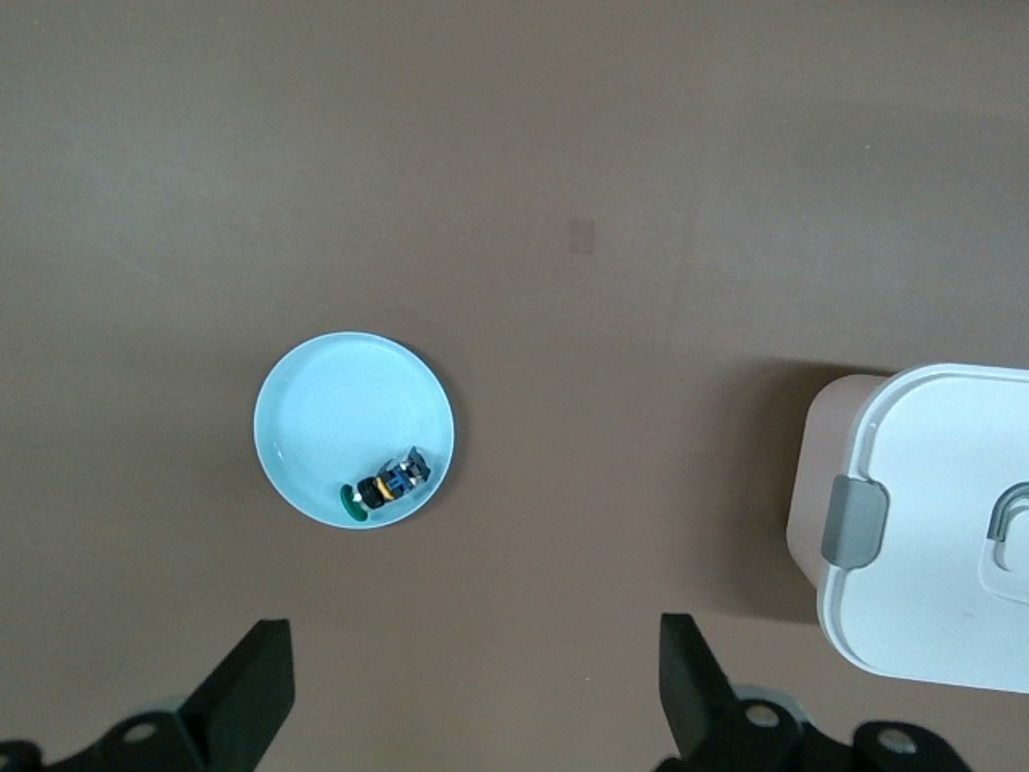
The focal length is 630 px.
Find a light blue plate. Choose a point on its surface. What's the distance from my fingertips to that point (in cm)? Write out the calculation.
Where the fingertips would meet: pixel (480, 628), depth: about 16.4 cm
Light blue plate: pixel (348, 401), depth: about 58.4 cm
Forward = object depth - fingertip depth = 58.4 - 16.4 = 42.0 cm
Right of the fingertips: about -15.0 cm
Down from the fingertips: about -5.4 cm
Distance = sqrt(forward^2 + right^2 + down^2) = sqrt(42.0^2 + (-15.0)^2 + (-5.4)^2) = 44.9 cm
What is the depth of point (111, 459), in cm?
59.6
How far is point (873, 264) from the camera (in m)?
0.559
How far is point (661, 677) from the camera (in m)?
0.148
